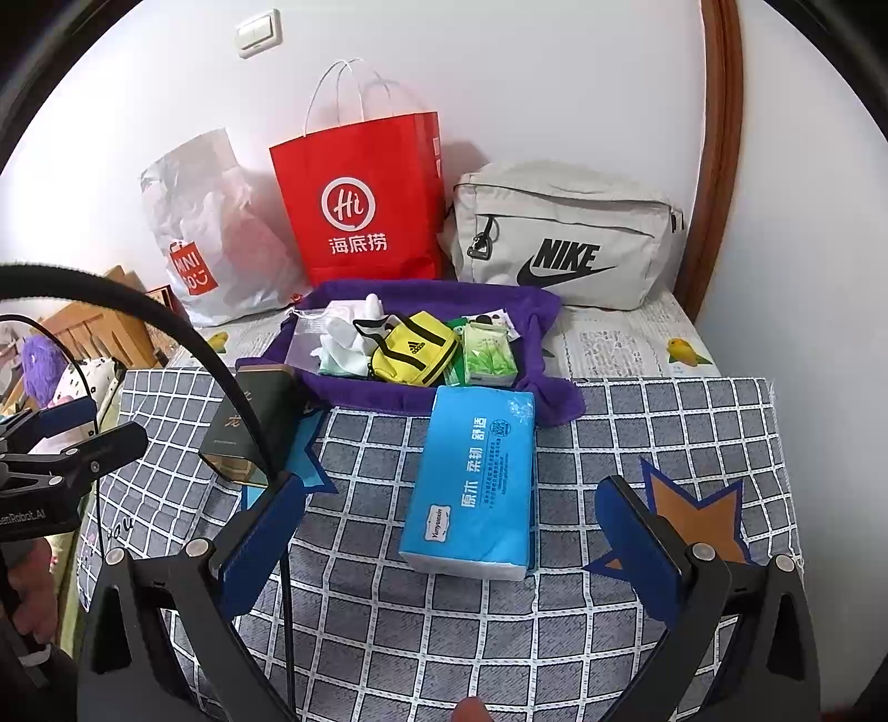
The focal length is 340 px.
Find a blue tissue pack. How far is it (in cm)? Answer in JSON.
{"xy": [467, 525], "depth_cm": 21.6}
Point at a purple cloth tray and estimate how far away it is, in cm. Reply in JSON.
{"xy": [531, 309], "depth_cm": 41.3}
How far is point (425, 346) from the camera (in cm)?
39.1
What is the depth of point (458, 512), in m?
0.223
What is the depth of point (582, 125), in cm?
42.5
